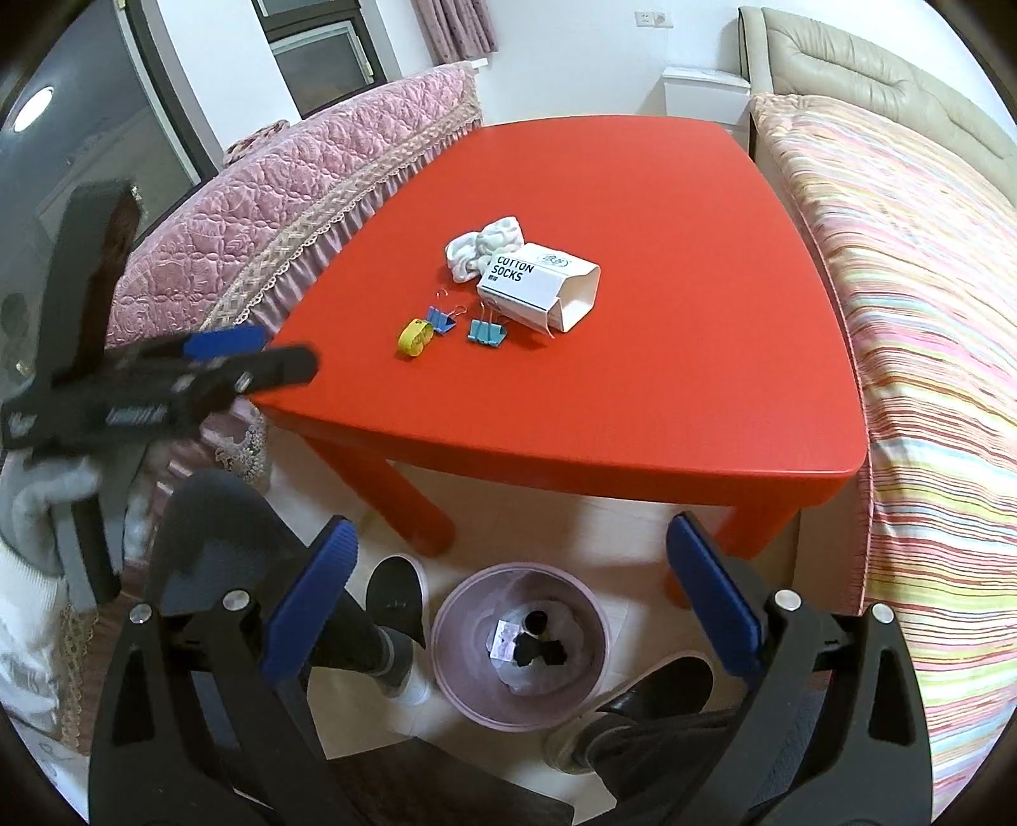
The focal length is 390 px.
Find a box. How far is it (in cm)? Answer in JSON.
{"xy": [545, 288], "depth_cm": 24.3}
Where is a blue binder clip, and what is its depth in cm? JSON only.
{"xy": [489, 333], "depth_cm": 27.5}
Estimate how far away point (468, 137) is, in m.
0.65
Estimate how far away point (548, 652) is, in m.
0.52
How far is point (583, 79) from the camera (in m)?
1.38
